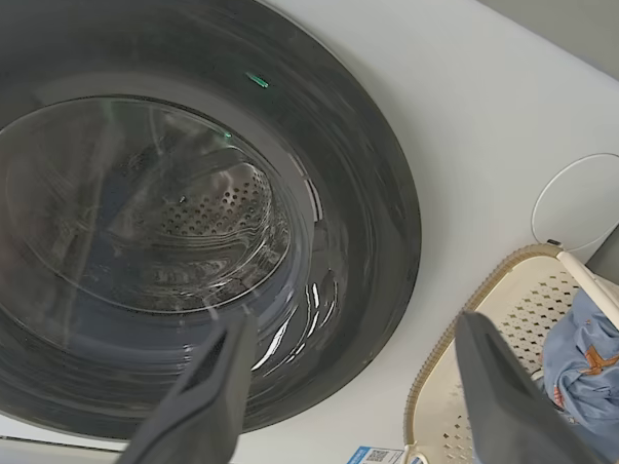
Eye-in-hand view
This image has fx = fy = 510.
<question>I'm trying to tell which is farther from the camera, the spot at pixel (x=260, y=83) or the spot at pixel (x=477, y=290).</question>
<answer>spot at pixel (x=477, y=290)</answer>
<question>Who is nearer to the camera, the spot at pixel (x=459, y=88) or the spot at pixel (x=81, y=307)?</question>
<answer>spot at pixel (x=459, y=88)</answer>
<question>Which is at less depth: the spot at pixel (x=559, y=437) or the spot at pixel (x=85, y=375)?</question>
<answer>spot at pixel (x=559, y=437)</answer>
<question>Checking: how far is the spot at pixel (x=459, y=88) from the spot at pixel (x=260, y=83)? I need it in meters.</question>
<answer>0.157</answer>
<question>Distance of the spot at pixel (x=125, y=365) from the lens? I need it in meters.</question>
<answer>0.524</answer>
